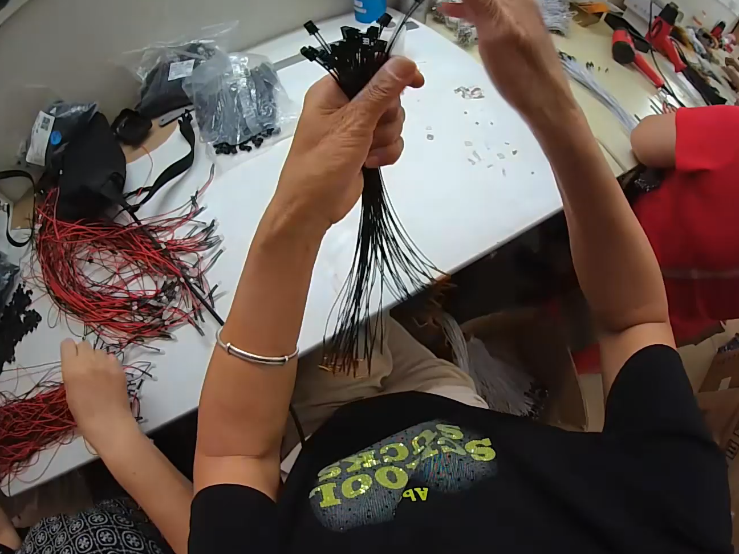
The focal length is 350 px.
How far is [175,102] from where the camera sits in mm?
506

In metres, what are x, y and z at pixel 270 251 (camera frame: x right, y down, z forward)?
(-0.062, -0.016, 0.213)

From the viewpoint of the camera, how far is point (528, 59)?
147 millimetres

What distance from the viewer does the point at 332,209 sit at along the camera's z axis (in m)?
0.221

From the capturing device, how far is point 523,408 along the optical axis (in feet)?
3.179

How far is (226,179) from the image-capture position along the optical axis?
0.458 metres

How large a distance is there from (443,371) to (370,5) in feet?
2.364

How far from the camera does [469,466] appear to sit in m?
0.227

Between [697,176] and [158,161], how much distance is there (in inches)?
35.05

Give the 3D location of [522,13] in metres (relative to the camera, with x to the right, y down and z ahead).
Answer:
(0.082, -0.145, 0.138)

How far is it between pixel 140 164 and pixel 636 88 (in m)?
1.188

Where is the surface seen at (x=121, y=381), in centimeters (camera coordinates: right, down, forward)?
(-25.9, 10.6, 28.6)

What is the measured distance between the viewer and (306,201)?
203 mm

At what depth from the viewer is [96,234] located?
39.1 cm

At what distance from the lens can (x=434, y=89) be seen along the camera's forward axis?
1.659 feet

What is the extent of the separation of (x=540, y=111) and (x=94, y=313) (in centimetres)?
54.5
